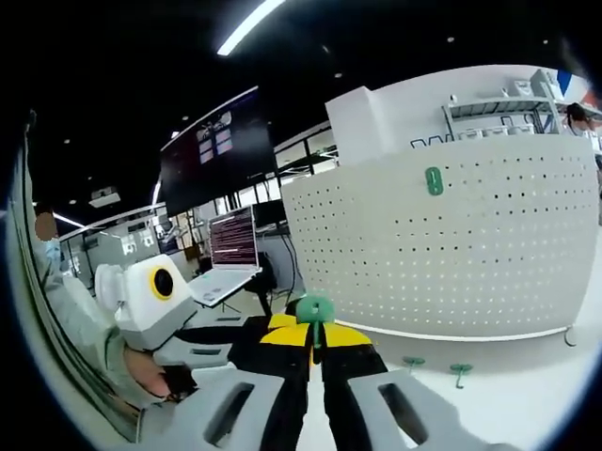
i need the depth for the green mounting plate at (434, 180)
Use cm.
About 26.1 centimetres.
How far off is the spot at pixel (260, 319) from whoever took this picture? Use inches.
Roughly 5.8 inches from the viewpoint.
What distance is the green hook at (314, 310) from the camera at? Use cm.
Approximately 12.1 centimetres.
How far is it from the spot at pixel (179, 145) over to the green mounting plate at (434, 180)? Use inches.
It's about 35.8 inches.
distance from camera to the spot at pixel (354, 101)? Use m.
The camera is 2.434 metres from the spot at pixel (354, 101).
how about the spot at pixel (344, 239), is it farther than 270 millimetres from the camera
Yes.
